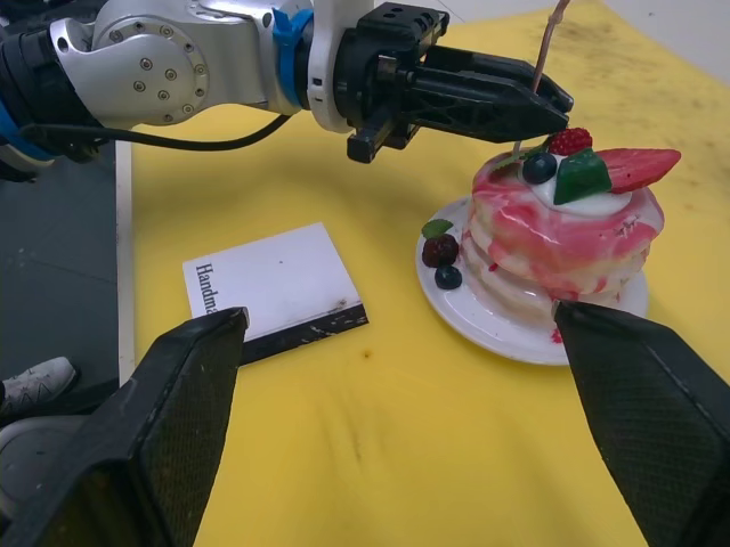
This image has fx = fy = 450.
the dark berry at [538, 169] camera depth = 19cm
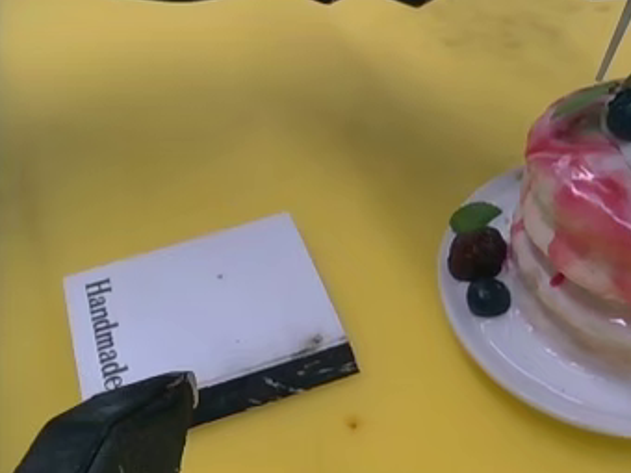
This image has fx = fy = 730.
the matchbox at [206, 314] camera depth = 24cm
